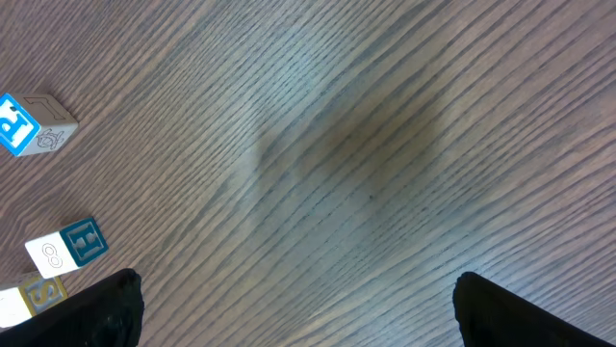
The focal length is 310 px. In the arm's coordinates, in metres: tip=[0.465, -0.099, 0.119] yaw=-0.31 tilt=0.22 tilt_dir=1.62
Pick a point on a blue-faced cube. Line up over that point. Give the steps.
Blue-faced cube: pixel (37, 123)
Going straight down, the gripper lands at: (320, 183)
Gap right in the picture ≈ -0.186 m
Gap up in the picture ≈ 0.040 m
Picture right, in the arm's axes = (cos(yaw), sin(yaw)) = (cos(-0.31), sin(-0.31)) = (0.952, -0.305)
Picture up, in the arm's axes = (-sin(yaw), cos(yaw)) = (0.305, 0.952)
Move = gap right × picture right + gap up × picture up = -0.186 × (0.952, -0.305) + 0.040 × (0.305, 0.952) = (-0.165, 0.095) m
New position = tip + move = (0.465, -0.099) + (-0.165, 0.095) = (0.300, -0.004) m
Distance to move = √((-0.165)² + 0.095²) = 0.190 m
Lined up to begin with (within 0.02 m)? 0.190 ≥ 0.02, so no
